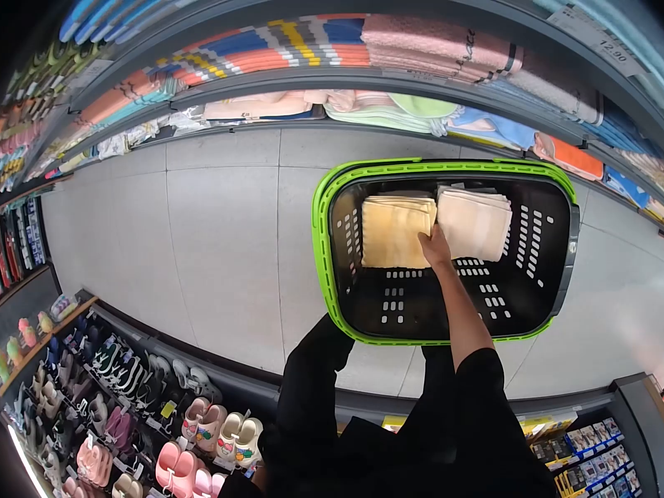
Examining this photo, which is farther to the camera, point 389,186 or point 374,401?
point 374,401

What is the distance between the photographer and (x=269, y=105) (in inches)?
21.49

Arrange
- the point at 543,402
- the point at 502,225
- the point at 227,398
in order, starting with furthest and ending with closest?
1. the point at 227,398
2. the point at 543,402
3. the point at 502,225

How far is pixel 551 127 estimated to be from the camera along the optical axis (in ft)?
1.004

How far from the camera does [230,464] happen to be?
73.4 cm

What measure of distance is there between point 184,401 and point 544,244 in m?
1.672

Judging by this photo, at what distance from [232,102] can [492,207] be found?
72.1cm

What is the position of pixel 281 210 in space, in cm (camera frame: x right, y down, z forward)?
(-18.6, -14.3, 91.2)

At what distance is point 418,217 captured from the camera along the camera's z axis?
0.582 meters

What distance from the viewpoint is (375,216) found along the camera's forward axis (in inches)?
24.23

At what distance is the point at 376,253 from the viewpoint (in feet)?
2.081

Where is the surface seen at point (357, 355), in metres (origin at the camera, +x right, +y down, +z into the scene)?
(0.113, 0.482, 1.080)

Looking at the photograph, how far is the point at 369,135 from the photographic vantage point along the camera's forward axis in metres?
0.752

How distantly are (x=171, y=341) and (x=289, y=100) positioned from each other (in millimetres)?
1612

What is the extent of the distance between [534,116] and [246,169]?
89.6 centimetres

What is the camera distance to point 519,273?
51.3 cm

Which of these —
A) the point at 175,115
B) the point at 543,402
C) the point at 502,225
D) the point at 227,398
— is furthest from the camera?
the point at 227,398

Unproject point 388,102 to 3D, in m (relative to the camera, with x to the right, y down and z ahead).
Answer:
(0.122, -0.340, 0.503)

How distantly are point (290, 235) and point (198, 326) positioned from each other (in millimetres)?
845

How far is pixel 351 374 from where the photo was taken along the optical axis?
3.706ft

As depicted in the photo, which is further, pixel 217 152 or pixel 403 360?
pixel 403 360

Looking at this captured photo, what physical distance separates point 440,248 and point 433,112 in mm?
301

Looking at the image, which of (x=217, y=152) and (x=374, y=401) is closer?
(x=217, y=152)
